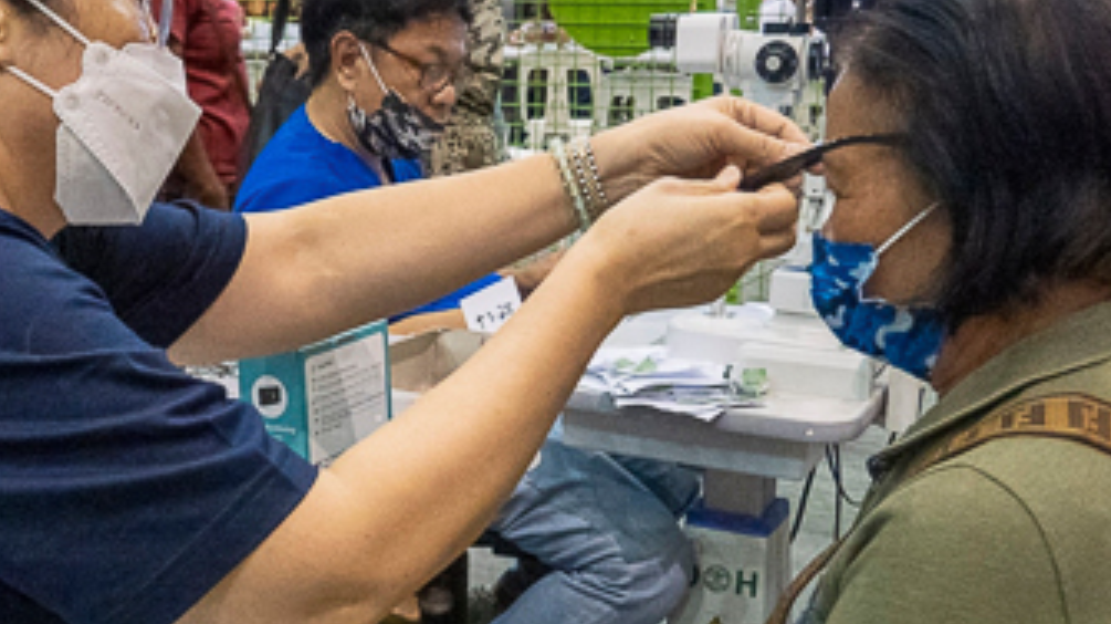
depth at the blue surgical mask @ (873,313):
134 cm
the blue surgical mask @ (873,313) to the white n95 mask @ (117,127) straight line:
54 cm
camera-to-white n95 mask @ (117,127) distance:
121 cm
